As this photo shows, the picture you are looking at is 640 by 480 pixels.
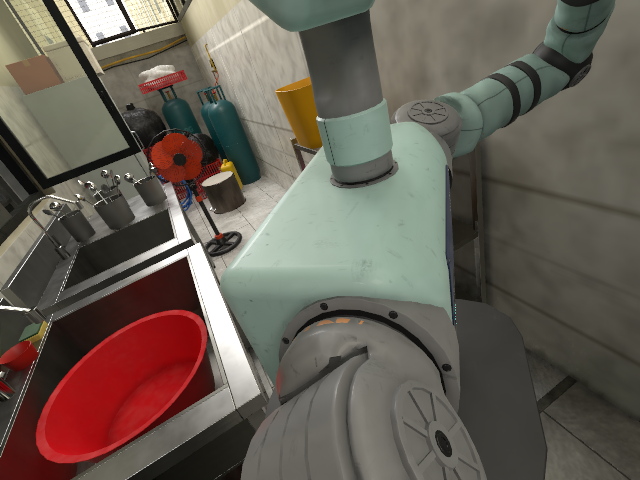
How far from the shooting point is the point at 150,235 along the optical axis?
2113 mm

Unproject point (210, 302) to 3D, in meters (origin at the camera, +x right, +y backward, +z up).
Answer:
(-0.368, -1.120, -0.210)

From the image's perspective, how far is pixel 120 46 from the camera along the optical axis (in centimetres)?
479.6

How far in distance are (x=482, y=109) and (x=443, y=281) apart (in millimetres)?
395

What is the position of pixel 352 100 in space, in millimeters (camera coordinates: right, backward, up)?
(26, -271, 113)

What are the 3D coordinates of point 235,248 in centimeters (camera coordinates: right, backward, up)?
(-82.3, -324.6, -8.3)

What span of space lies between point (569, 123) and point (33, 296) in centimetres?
213.3

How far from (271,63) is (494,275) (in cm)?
227.3

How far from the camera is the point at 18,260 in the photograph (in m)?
1.745

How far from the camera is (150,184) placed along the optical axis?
2.180 m

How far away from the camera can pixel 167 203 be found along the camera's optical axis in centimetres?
219.2

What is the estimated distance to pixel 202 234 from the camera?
12.321 ft

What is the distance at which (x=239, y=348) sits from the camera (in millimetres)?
903

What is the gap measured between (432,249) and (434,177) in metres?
0.118

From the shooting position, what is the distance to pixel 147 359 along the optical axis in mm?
1279

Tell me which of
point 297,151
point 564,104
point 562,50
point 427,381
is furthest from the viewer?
point 297,151

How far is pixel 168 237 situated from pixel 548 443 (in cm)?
219.6

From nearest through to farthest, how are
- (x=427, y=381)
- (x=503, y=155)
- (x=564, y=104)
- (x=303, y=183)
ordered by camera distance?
(x=427, y=381) < (x=303, y=183) < (x=564, y=104) < (x=503, y=155)

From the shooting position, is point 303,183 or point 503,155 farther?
point 503,155

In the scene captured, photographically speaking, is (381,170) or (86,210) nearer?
(381,170)

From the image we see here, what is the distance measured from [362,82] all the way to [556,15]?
44.6 centimetres

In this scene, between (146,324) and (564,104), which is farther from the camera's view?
(146,324)

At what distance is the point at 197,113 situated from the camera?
559.9cm
